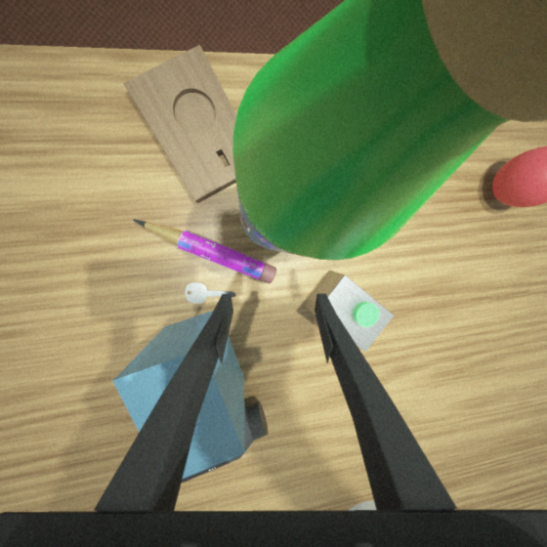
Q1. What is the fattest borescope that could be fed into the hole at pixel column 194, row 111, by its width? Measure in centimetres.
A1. 3.5

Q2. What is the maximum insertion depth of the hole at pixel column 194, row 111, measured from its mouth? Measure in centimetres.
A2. 0.5

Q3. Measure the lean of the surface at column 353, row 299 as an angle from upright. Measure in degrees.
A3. 89

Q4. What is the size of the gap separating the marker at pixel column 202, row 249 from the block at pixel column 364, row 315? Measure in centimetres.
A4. 4.5

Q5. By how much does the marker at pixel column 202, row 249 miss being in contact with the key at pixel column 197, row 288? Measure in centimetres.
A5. 2.3

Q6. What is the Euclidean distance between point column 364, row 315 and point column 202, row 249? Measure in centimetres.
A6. 16.0

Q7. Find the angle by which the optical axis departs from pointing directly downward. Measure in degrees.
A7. 12

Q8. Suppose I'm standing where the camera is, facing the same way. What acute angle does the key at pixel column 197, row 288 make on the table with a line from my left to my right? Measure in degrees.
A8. 6

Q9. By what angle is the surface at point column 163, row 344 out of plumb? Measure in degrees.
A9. 0

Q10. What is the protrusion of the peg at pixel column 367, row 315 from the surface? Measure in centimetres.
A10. 0.6

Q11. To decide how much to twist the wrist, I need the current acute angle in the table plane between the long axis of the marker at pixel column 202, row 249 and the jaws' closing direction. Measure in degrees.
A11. 23

